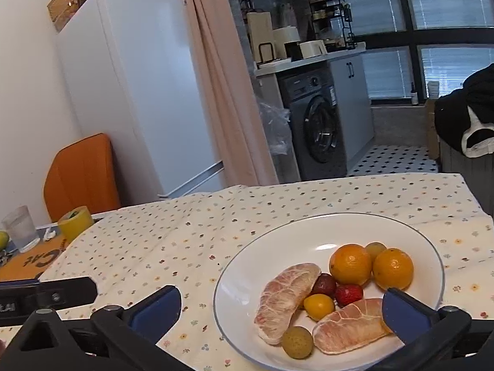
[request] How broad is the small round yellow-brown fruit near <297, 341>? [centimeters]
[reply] My estimate is 2.5 centimeters.
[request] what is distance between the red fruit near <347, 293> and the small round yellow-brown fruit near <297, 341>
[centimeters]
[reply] About 6.3 centimeters.
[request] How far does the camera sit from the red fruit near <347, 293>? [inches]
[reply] That's 10.4 inches.
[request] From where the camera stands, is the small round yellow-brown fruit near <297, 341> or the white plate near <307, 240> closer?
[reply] The small round yellow-brown fruit is nearer.
